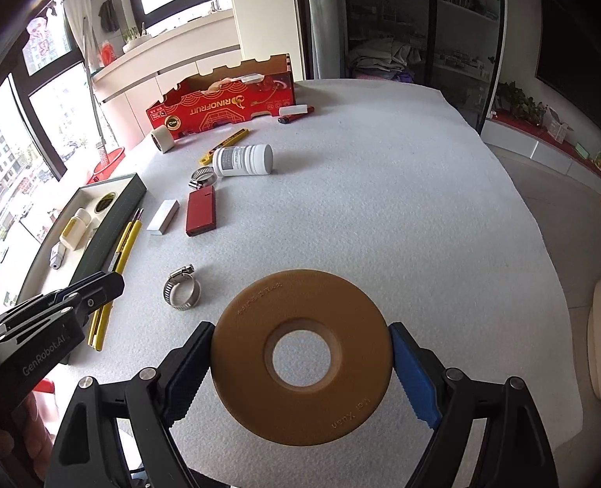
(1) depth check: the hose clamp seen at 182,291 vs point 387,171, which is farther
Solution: point 387,171
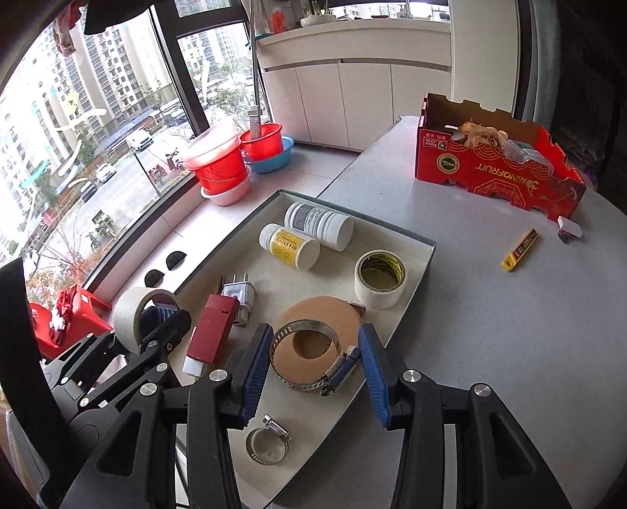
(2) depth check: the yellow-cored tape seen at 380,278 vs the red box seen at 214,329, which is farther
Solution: yellow-cored tape
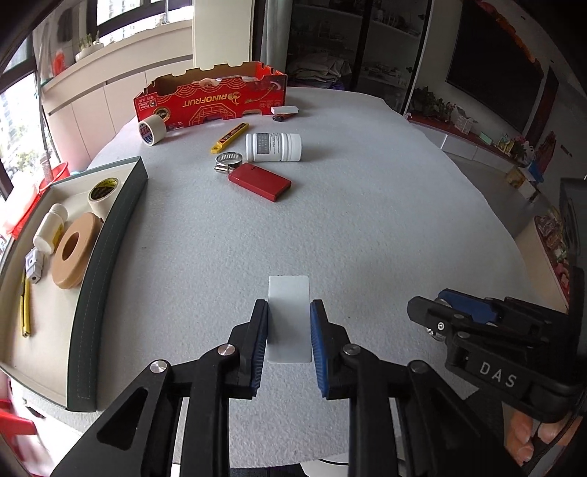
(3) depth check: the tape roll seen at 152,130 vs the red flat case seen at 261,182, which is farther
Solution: tape roll
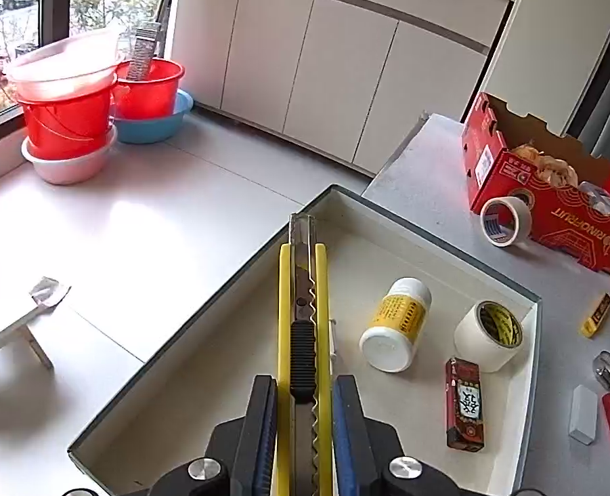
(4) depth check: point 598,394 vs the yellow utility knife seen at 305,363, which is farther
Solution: point 598,394
